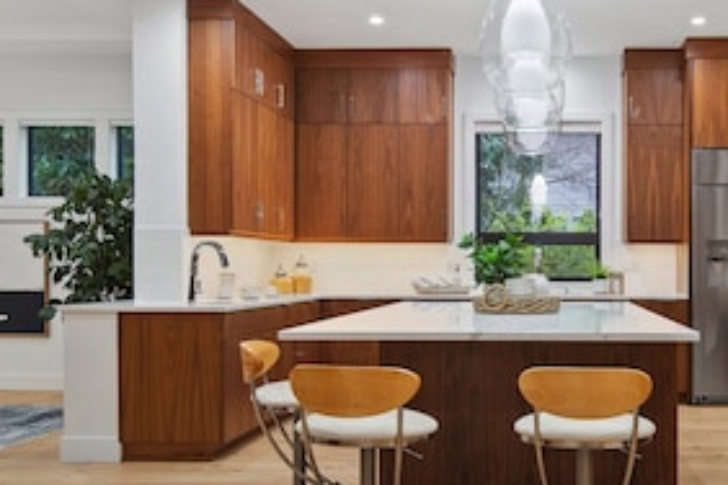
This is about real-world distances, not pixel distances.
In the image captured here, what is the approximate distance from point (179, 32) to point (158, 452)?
2580 mm

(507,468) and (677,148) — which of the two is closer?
(507,468)

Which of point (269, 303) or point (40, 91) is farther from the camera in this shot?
point (40, 91)

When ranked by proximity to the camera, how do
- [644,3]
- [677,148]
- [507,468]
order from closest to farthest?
[507,468]
[644,3]
[677,148]

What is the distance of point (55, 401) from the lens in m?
7.58

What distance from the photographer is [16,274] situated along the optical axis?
26.5ft

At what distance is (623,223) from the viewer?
6.83m

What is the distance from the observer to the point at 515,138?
4.08 metres

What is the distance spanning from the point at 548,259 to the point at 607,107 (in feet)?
4.54

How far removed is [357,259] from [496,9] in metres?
4.04

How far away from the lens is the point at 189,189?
5859mm

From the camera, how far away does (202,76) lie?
19.4 feet

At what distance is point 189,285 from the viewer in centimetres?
575

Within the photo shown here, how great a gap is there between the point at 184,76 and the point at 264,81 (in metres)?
0.82

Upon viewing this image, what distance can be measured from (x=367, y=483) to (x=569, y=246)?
4.78 metres

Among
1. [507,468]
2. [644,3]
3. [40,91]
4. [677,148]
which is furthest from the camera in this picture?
[40,91]

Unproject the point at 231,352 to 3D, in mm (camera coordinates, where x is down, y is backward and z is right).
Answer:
(627, -5288, -722)

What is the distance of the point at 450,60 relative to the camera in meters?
7.13

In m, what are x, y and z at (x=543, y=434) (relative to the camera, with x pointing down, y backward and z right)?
(0.60, -2.68, 0.56)

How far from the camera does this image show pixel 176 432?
5.22 meters

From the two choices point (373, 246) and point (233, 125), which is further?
point (373, 246)

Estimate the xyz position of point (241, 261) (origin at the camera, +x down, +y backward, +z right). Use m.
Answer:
(0.14, -6.70, -0.84)

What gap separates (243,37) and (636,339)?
411cm
